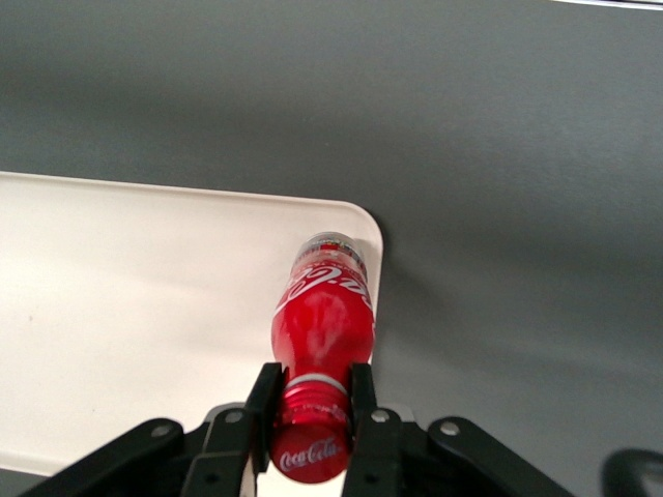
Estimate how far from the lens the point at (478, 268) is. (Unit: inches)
I'd estimate 12.4in.
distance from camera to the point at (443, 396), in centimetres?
Around 32.4cm.
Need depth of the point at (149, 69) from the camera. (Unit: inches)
13.1in from the camera.
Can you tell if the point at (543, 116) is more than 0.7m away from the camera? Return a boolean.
False
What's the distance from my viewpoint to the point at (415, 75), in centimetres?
It's 30.9cm away.
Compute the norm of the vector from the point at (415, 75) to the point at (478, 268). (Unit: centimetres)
It comes to 15.9cm.
